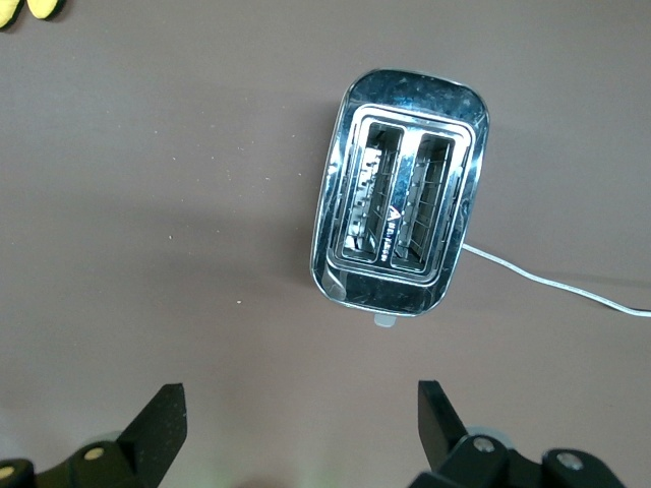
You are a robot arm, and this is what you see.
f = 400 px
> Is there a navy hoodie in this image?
no
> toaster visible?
yes
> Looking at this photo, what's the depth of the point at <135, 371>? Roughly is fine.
roughly 0.64 meters
